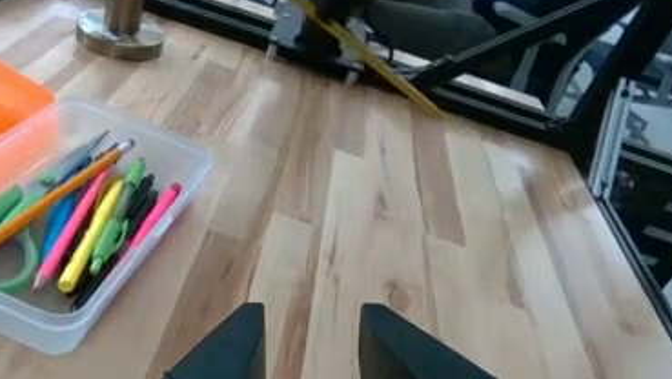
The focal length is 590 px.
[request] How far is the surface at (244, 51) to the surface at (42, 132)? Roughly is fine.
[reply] I'd say 0.36 m.
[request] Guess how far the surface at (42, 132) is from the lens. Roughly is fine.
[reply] I'd say 0.43 m.
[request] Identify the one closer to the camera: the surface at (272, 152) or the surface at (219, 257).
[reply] The surface at (219, 257), I think.
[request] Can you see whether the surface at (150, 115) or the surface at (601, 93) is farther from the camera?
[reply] Farther: the surface at (601, 93)
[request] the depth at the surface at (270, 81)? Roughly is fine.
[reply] The camera is 0.70 m from the surface at (270, 81).
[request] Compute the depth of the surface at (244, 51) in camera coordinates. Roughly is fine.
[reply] Maybe 0.75 m.
